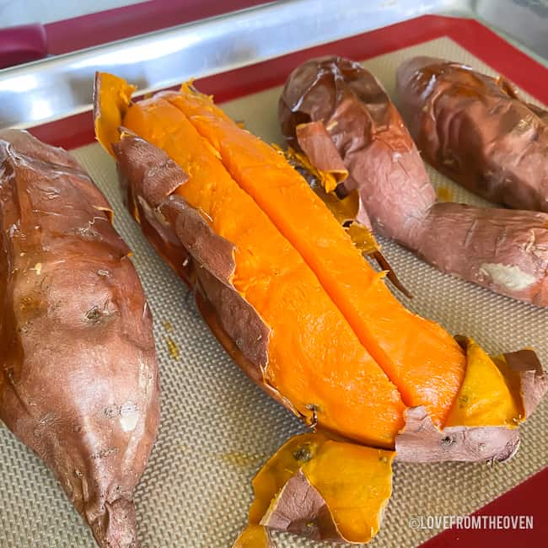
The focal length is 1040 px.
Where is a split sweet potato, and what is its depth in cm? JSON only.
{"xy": [303, 314], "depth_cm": 32.4}
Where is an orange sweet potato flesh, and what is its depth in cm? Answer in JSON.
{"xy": [280, 294], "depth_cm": 32.8}
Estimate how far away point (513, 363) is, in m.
0.34
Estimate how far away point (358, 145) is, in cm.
40.0
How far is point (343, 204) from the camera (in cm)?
38.0
